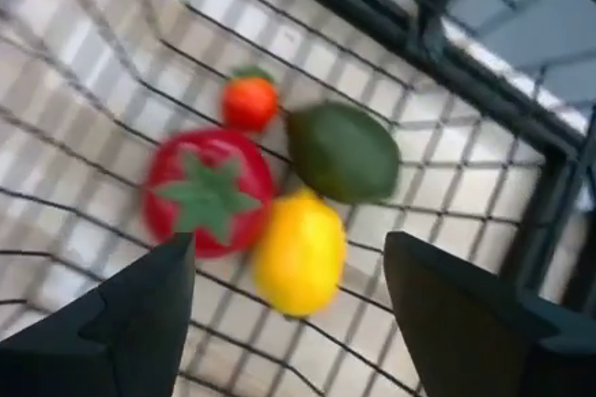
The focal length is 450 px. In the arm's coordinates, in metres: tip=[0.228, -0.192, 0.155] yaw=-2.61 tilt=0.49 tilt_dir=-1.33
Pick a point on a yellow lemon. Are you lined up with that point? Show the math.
Yellow lemon: at (298, 254)
Spot straight below the gripper: (245, 244)
Gap right in the picture ≈ 0.028 m
Gap up in the picture ≈ -0.006 m
Picture right, in the arm's axes = (cos(yaw), sin(yaw)) = (cos(-2.61), sin(-2.61)) = (-0.862, -0.507)
Picture up, in the arm's axes = (-sin(yaw), cos(yaw)) = (0.507, -0.862)
Move = gap right × picture right + gap up × picture up = 0.028 × (-0.862, -0.507) + (-0.006) × (0.507, -0.862) = (-0.027, -0.009) m
Goal = tip + move = (0.228, -0.192) + (-0.027, -0.009) = (0.201, -0.201) m
Distance to move = √((-0.027)² + (-0.009)²) = 0.028 m
Lined up (within 0.02 m)? 0.028 ≥ 0.02, so no
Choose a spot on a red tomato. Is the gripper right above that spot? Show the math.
Red tomato: at (208, 192)
Spot straight below the gripper: (245, 244)
Gap right in the picture ≈ -0.019 m
Gap up in the picture ≈ 0.024 m
Picture right, in the arm's axes = (cos(yaw), sin(yaw)) = (cos(-2.61), sin(-2.61)) = (-0.862, -0.507)
Picture up, in the arm's axes = (-sin(yaw), cos(yaw)) = (0.507, -0.862)
Move = gap right × picture right + gap up × picture up = -0.019 × (-0.862, -0.507) + 0.024 × (0.507, -0.862) = (0.029, -0.011) m
Goal = tip + move = (0.228, -0.192) + (0.029, -0.011) = (0.257, -0.203) m
Distance to move = √(0.029² + (-0.011)²) = 0.031 m
Lined up (within 0.02 m)? 0.031 ≥ 0.02, so no
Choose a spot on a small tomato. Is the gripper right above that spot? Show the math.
Small tomato: at (249, 99)
Spot straight below the gripper: (245, 244)
Gap right in the picture ≈ 0.004 m
Gap up in the picture ≈ 0.079 m
Picture right, in the arm's axes = (cos(yaw), sin(yaw)) = (cos(-2.61), sin(-2.61)) = (-0.862, -0.507)
Picture up, in the arm's axes = (-sin(yaw), cos(yaw)) = (0.507, -0.862)
Move = gap right × picture right + gap up × picture up = 0.004 × (-0.862, -0.507) + 0.079 × (0.507, -0.862) = (0.037, -0.070) m
Goal = tip + move = (0.228, -0.192) + (0.037, -0.070) = (0.265, -0.262) m
Distance to move = √(0.037² + (-0.070)²) = 0.079 m
Lined up (within 0.02 m)? 0.079 ≥ 0.02, so no
